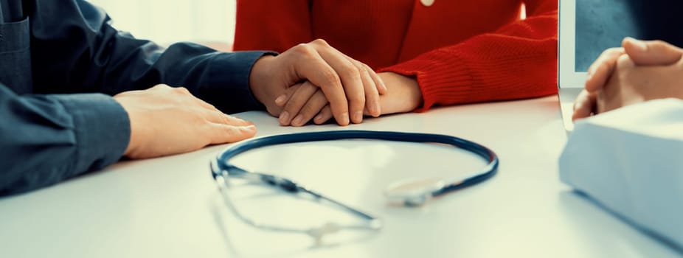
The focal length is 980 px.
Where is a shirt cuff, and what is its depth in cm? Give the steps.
Location: (96, 129)
Edge pixels: (88, 93), (106, 165)
Apparent size = √((106 − 88)² + (165 − 93)²) = 74 px
Real size ≈ 8.4 cm
Depth = focal length × real size ÷ apparent size = 980 × 8.4 ÷ 74 = 111.2 cm
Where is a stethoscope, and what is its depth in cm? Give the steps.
Location: (392, 192)
Edge pixels: (213, 177), (496, 170)
Apparent size = √((496 − 213)² + (177 − 170)²) = 283 px
Real size ≈ 29.7 cm
Depth = focal length × real size ÷ apparent size = 980 × 29.7 ÷ 283 = 102.8 cm
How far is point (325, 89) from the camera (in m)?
1.415
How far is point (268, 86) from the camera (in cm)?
150.8
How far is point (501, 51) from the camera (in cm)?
163.5
